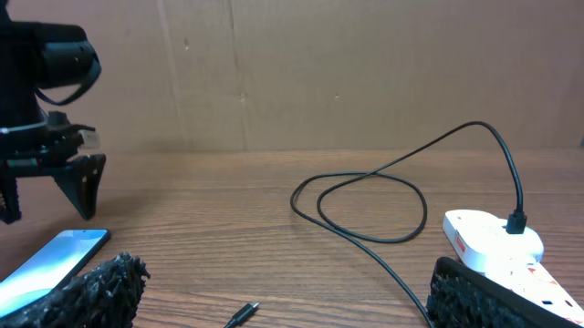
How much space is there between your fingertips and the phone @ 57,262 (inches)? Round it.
15 inches.

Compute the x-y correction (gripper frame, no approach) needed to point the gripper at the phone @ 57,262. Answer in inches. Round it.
Left: 11 inches / down: 7 inches.

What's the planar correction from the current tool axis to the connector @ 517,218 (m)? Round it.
Right: 0.21 metres / down: 0.09 metres.

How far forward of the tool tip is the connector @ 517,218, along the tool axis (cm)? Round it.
16 centimetres.

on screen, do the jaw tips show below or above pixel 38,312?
Above.

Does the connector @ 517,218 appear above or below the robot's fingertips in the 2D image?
Above.

